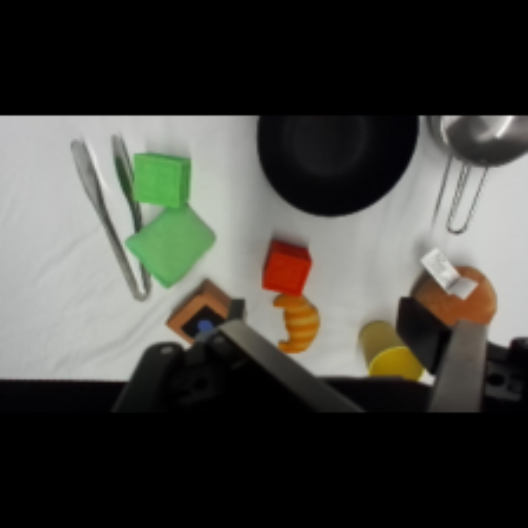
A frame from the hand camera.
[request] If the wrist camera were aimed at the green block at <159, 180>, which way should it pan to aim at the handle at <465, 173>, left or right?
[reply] right
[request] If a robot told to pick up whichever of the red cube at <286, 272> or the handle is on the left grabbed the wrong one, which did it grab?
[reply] the handle
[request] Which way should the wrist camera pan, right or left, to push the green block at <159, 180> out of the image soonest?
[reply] right
